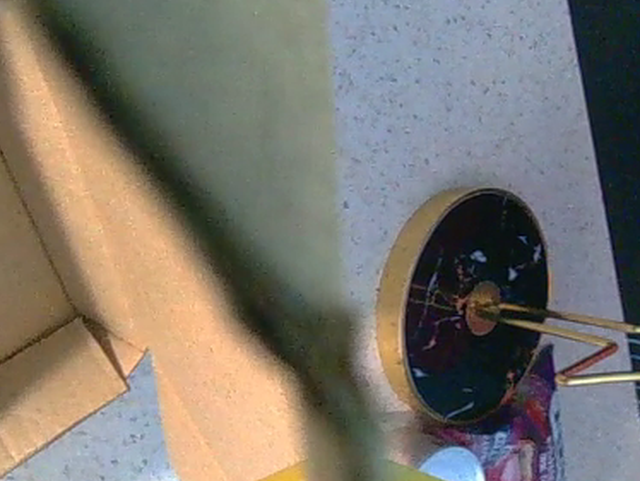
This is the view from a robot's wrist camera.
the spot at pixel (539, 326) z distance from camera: 45.6 cm
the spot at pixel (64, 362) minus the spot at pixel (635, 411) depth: -37.0 cm
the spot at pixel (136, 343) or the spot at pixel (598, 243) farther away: The spot at pixel (598, 243)
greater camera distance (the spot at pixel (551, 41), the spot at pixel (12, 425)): The spot at pixel (551, 41)
